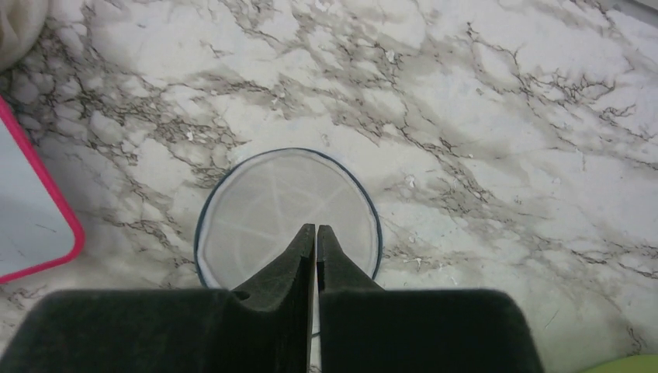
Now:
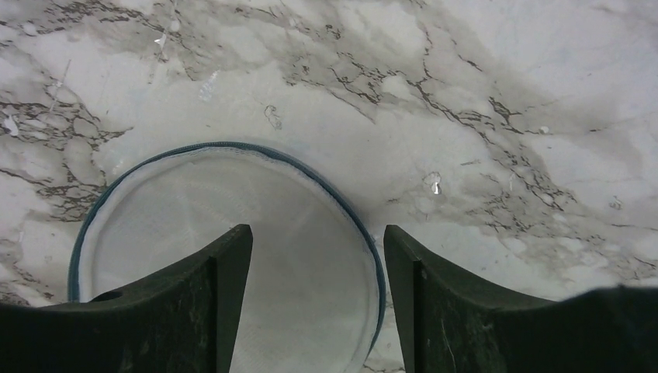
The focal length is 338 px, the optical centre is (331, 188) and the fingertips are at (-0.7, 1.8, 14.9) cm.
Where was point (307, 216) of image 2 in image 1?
[339, 190]
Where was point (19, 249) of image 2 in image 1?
[171, 202]
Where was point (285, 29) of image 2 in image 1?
[335, 100]
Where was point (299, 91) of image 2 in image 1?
[340, 128]
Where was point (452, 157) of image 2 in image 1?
[421, 167]
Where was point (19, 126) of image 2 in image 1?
[193, 136]
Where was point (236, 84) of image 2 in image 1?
[308, 123]
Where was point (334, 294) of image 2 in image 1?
[351, 241]
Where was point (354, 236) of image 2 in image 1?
[365, 205]
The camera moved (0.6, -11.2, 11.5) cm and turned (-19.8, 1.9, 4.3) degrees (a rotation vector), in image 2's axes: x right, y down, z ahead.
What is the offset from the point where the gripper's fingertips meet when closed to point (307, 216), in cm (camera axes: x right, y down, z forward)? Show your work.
Match in image 1: (339, 190)
Lens distortion: small
With the camera's turn undone = (339, 190) rotated by (19.8, -1.9, -4.3) degrees = (323, 68)
Shift in y = 68 - 216 = -148 px
Pixels from centre = 68 - 188 = -120 px
Depth = (focal length · move down - pixels from centre · move ahead) / shift = (338 · (-11.2) - (-120) · 11.5) / (-148) = (-3785.6 - (-1380)) / (-148) = -2405.6 / (-148) = 16.3 cm
Right of the camera = (x - centre x) · depth / focal length = (307 - 331) · 16.3 / 338 = -1.2 cm
Down from the camera = (y - centre y) · depth / focal length = (216 - 188) · 16.3 / 338 = 1.4 cm
From the fingertips = (right, down, depth) - fingertips = (-1.2, 1.4, 16.3) - (-0.7, 1.8, 14.9) = (-0.5, -0.4, 1.4) cm
Would the fingertips close on that exact spot? maybe
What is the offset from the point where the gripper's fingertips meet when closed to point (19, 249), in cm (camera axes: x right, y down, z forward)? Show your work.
Match in image 1: (171, 202)
Lens distortion: small
With the camera's turn undone = (171, 202) rotated by (19.8, -1.9, -4.3) degrees = (147, 95)
Shift in y = 95 - 249 = -154 px
Pixels from centre = 95 - 188 = -93 px
Depth = (focal length · move down - pixels from centre · move ahead) / shift = (338 · (-11.2) - (-93) · 11.5) / (-154) = (-3785.6 - (-1069.5)) / (-154) = -2716.1 / (-154) = 17.6 cm
Right of the camera ≈ -16.5 cm
Down from the camera ≈ 3.2 cm
From the fingertips = (right, down, depth) - fingertips = (-16.5, 3.2, 17.6) - (-0.7, 1.8, 14.9) = (-15.8, 1.4, 2.7) cm
Would the fingertips close on that exact spot? no
